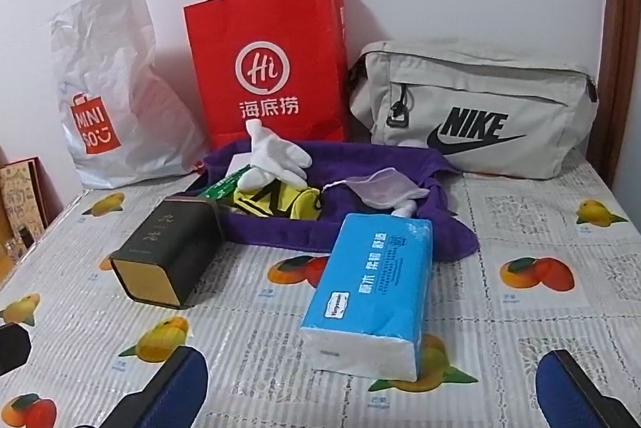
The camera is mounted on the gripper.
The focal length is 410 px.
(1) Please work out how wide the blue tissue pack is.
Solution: Probably around 9 cm.
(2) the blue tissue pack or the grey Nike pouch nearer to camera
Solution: Pretty sure it's the blue tissue pack.
